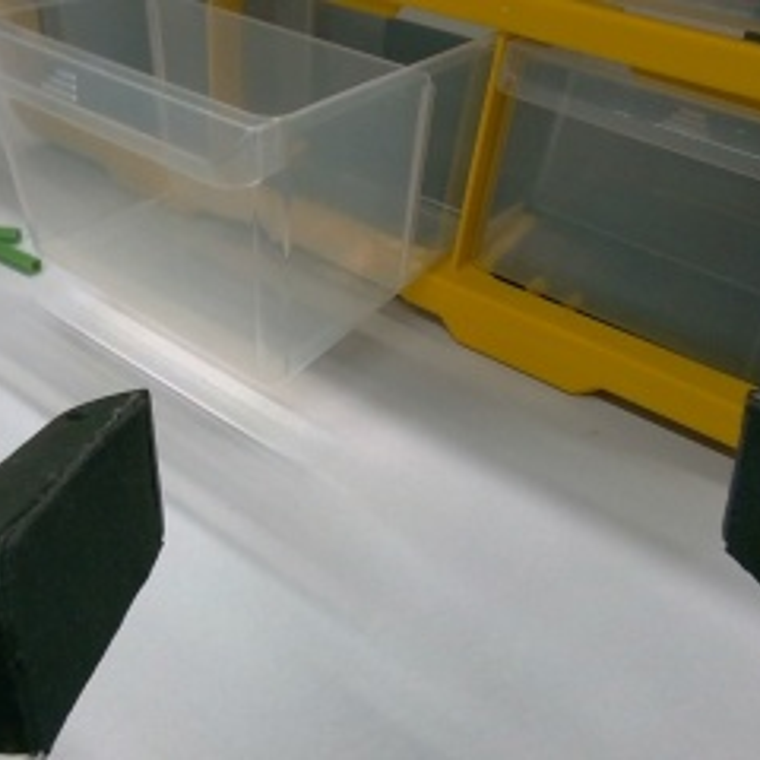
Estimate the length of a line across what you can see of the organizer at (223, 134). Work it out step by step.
Physical size ≈ 14.9 cm
Edges: (4, 140), (455, 224)
Size in the image = sqrt((455 - 4)^2 + (224 - 140)^2) = 459 px
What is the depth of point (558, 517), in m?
0.202
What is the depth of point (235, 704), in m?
0.151
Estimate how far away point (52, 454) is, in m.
0.075
